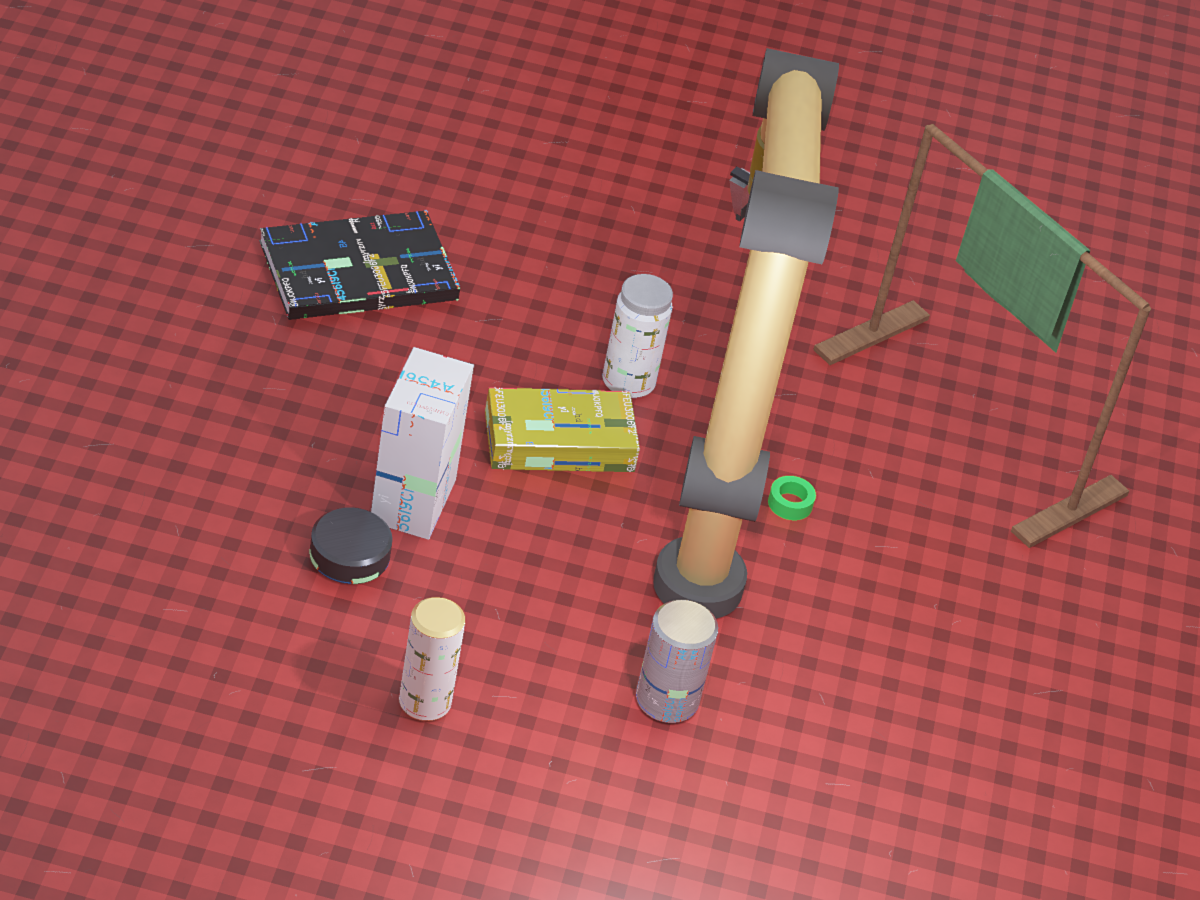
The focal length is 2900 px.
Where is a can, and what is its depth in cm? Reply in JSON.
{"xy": [431, 658], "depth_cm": 284.6}
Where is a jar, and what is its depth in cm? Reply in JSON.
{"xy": [638, 335], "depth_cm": 322.4}
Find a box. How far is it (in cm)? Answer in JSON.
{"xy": [561, 430], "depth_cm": 318.8}
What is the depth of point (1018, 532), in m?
3.219
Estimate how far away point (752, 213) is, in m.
2.714
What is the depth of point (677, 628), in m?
2.890
